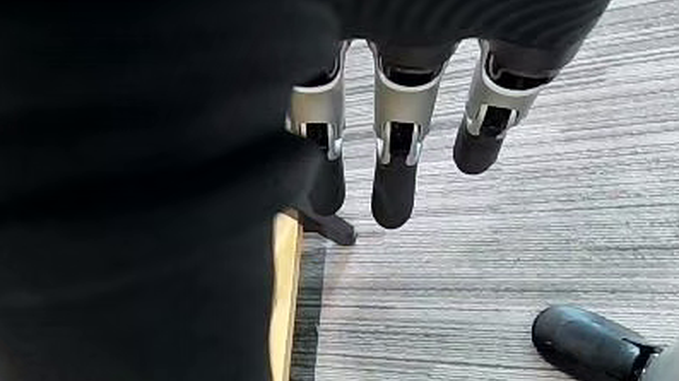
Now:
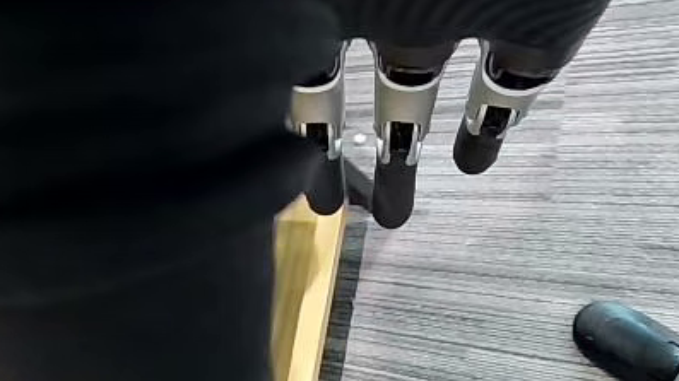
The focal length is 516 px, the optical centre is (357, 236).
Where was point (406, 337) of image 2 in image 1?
[373, 359]
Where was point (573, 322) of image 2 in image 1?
[532, 328]
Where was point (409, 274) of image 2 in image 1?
[370, 295]
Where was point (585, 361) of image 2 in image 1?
[547, 365]
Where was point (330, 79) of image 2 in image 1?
on the gripper
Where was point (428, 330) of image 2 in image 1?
[393, 350]
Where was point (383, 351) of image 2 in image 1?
[352, 375]
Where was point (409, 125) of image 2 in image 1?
on the gripper
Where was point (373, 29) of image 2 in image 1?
on the gripper
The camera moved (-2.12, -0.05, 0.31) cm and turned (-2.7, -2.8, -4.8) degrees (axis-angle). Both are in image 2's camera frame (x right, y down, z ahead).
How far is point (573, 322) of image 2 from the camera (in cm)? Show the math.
Match in image 1: (532, 328)
Lens distortion: small
Without the rotation = (532, 328) rotated by (2.7, 2.8, 4.8) degrees = (552, 320)
Disparity in x = 552 - 573 = -21 px
Pixels from centre = 552 - 357 = 195 px
Depth = (focal length * move right - pixels from centre * move ahead) / disparity = (516 * (-2.12) - 195 * 0.31) / (-21) = (-1093.92 - 60.45) / (-21) = -1154.37 / (-21) = 55.0 cm
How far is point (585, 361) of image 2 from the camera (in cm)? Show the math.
Match in image 1: (547, 365)
Lens distortion: small
Without the rotation = (547, 365) rotated by (2.7, 2.8, 4.8) degrees = (563, 358)
Disparity in x = 563 - 585 = -22 px
Pixels from centre = 563 - 357 = 206 px
Depth = (focal length * move right - pixels from centre * move ahead) / disparity = (516 * (-2.12) - 206 * 0.31) / (-22) = (-1093.92 - 63.86) / (-22) = -1157.78 / (-22) = 52.6 cm
